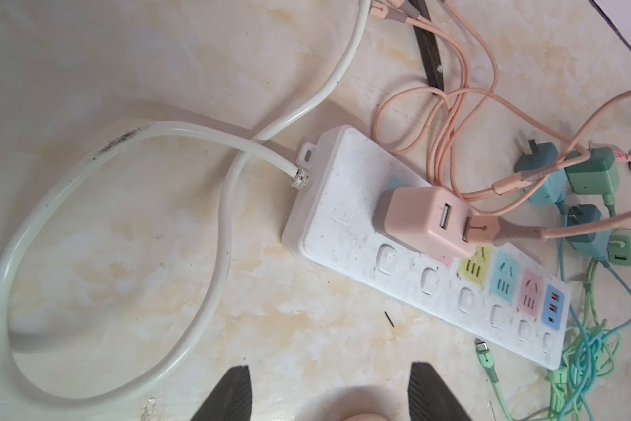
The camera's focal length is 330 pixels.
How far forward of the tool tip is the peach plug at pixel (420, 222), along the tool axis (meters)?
approximately 0.083 meters
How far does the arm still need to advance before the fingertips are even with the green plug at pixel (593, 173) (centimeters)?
approximately 28.0 centimeters
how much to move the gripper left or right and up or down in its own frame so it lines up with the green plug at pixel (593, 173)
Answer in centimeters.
right: 29.9 centimeters, then down: 5.6 centimeters
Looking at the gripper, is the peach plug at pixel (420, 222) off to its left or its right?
right
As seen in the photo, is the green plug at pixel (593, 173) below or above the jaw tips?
above
